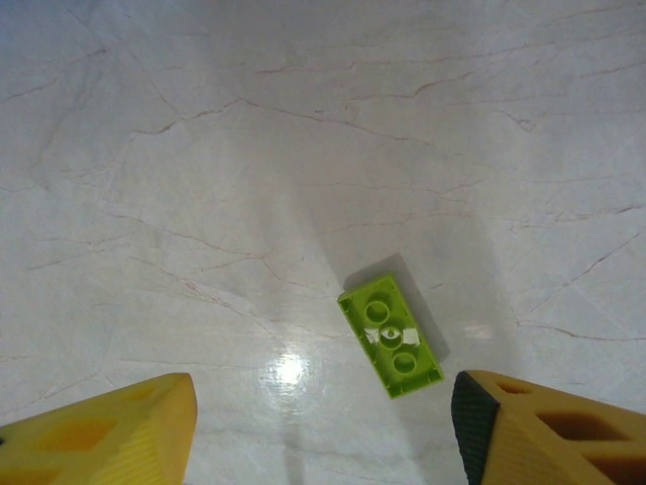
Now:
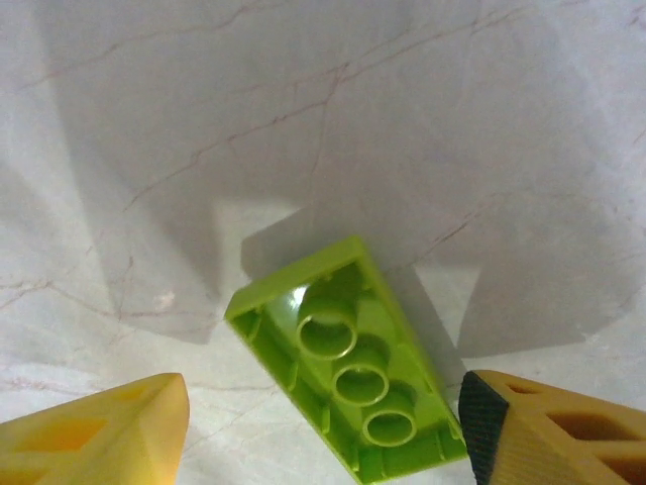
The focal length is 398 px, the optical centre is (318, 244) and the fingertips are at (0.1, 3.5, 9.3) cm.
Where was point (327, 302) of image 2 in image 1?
[378, 299]
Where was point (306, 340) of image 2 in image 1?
[368, 314]
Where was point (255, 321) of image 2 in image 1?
[348, 305]
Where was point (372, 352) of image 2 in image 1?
[396, 322]
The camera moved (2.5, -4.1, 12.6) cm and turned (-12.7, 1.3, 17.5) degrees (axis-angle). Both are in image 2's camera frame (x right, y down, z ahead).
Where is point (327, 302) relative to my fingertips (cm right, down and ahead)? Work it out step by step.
Match in image 1: (378, 299)
Lens distortion: small
Corrected for the turn = (378, 299) rotated by (12.7, -1.3, -17.5) degrees = (369, 193)
Parallax in y = 193 − 302 = -109 px
Pixels from centre = 193 − 244 = -51 px
Depth = (focal length × move down − pixels from centre × move ahead) ÷ parallax = (398 × (-4.1) − (-51) × 12.6) ÷ (-109) = (-1631.8 − (-642.6)) ÷ (-109) = -989.2 ÷ (-109) = 9.1 cm
Right of the camera = (x − centre x) × depth ÷ focal length = (327 − 318) × 9.1 ÷ 398 = 0.2 cm
Down from the camera = (y − centre y) × depth ÷ focal length = (302 − 244) × 9.1 ÷ 398 = 1.3 cm
Offset = (right, down, depth) − fingertips = (0.2, 1.3, 9.1) − (0.1, 3.5, 9.3) = (0.1, -2.2, -0.2) cm
Between the fingers? no
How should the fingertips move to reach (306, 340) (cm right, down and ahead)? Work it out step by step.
Match in image 1: (368, 314)
Lens distortion: small
Corrected for the turn = (368, 314) rotated by (12.7, -1.3, -17.5) degrees = (364, 210)
Parallax in y = 210 − 340 = -130 px
Pixels from centre = 210 − 244 = -34 px
Depth = (focal length × move down − pixels from centre × move ahead) ÷ parallax = (398 × (-4.1) − (-34) × 12.6) ÷ (-130) = (-1631.8 − (-428.4)) ÷ (-130) = -1203.4 ÷ (-130) = 9.3 cm
Right of the camera = (x − centre x) × depth ÷ focal length = (306 − 318) × 9.3 ÷ 398 = -0.3 cm
Down from the camera = (y − centre y) × depth ÷ focal length = (340 − 244) × 9.3 ÷ 398 = 2.2 cm
Offset = (right, down, depth) − fingertips = (-0.3, 2.2, 9.3) − (0.1, 3.5, 9.3) = (-0.4, -1.3, 0.0) cm
Between the fingers? maybe
